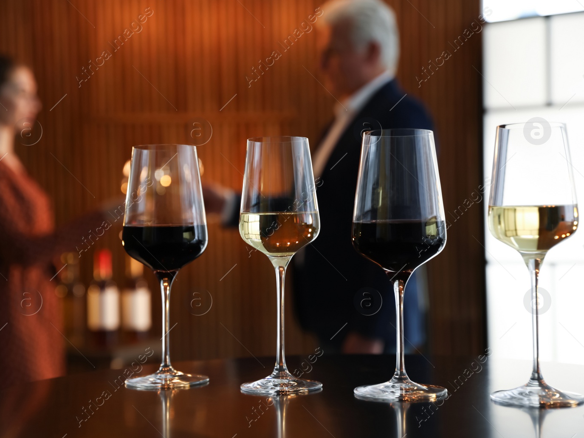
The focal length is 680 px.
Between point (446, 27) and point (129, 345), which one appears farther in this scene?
point (446, 27)

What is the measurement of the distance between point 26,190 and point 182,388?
1646mm

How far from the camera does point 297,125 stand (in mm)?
3741

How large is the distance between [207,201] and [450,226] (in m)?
1.68

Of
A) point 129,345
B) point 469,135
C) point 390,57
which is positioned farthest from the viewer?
point 469,135

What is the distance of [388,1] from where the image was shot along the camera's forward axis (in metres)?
3.63

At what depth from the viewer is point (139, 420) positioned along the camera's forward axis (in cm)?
65

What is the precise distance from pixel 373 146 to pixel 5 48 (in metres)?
3.46

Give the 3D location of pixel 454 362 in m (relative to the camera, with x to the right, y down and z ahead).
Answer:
(0.23, 0.20, 0.96)

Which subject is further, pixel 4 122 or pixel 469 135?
pixel 469 135

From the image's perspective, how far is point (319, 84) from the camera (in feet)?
12.3

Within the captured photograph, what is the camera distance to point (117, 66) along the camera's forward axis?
3.78 meters

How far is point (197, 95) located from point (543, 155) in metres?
3.21

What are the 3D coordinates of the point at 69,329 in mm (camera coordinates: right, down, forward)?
(-1085, 536, 3294)

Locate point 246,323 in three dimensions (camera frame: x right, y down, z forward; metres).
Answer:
(-0.25, 0.58, 3.79)

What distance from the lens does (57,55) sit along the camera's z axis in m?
3.76

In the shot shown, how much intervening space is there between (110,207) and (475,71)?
2162mm

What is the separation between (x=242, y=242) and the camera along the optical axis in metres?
3.89

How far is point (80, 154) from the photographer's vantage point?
12.4 ft

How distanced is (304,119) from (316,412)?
3.17 m

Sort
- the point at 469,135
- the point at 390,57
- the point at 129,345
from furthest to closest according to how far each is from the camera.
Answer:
the point at 469,135
the point at 129,345
the point at 390,57

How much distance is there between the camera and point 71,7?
374 cm

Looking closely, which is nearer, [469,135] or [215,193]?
[215,193]
